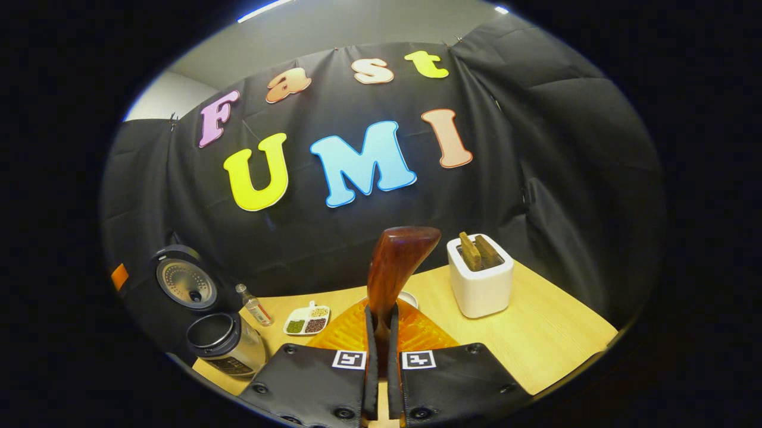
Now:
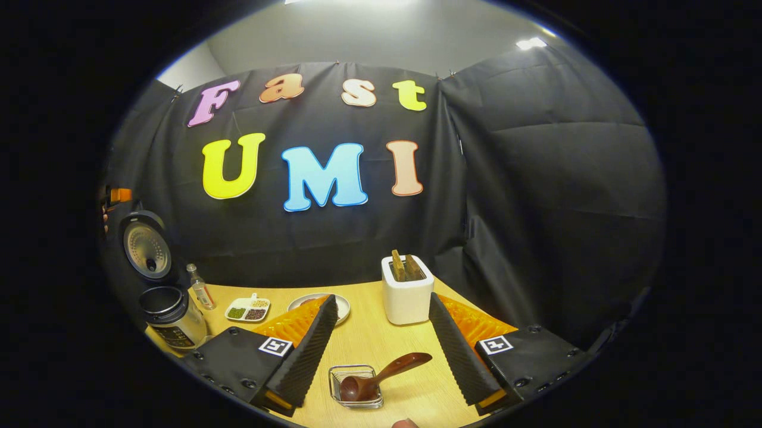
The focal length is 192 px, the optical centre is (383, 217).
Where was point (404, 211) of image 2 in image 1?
[457, 184]
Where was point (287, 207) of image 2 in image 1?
[330, 203]
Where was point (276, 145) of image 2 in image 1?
[301, 141]
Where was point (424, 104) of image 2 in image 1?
[445, 71]
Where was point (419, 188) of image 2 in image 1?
[468, 156]
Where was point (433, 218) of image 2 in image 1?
[489, 189]
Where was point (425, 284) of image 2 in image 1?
[504, 270]
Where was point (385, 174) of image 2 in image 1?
[428, 147]
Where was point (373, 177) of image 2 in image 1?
[416, 153]
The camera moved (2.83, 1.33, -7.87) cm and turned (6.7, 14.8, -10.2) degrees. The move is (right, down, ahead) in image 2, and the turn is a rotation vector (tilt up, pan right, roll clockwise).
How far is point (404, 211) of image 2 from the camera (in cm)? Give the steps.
In image 1: (457, 184)
Lens distortion: small
With the camera's turn undone = (457, 184) rotated by (-6.7, -14.8, 10.2) degrees = (406, 216)
Shift in y = 216 - 211 = 5 px, too small to triangulate
Estimated depth ≈ 90.2 cm
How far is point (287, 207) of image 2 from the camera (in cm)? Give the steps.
In image 1: (330, 203)
Lens distortion: too large to triangulate
Estimated depth ≈ 72.6 cm
